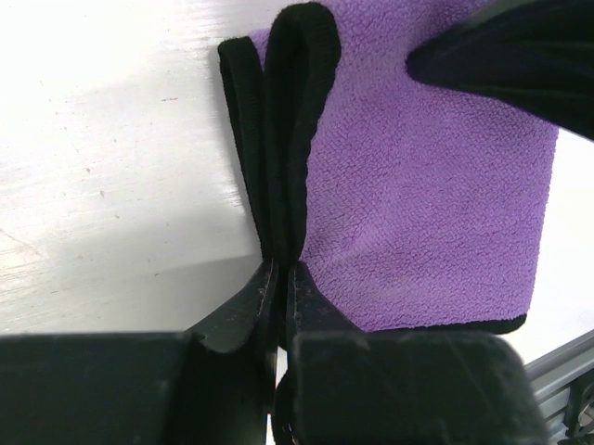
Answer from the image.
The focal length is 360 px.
### What depth would a depth sensor at the camera report for the spot at pixel column 162, row 268? (Unit: mm) Format: JSON
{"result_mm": 132}

### Now find how far the spot at pixel column 329, row 217 is from the spot at pixel column 140, row 168. (Unit: mm) Format: JSON
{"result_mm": 68}

### Is the separation between the spot at pixel column 394, row 238 and the camera under 90 mm? Format: JSON
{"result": false}

### How far does the spot at pixel column 329, row 217 lie from the point of view of this shot? (Unit: mm) Format: JSON
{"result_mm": 136}

### What's the camera depth reading for the spot at pixel column 270, row 155? (Unit: mm) Format: JSON
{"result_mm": 121}

